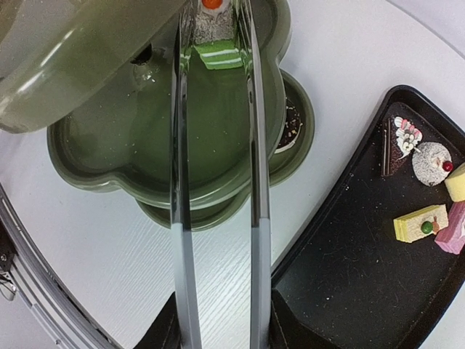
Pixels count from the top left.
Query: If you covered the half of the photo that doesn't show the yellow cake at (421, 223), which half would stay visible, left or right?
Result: Right
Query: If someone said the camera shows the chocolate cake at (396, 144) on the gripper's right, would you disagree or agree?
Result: Agree
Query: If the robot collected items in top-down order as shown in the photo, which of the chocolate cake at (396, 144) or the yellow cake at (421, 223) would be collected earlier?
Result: The chocolate cake
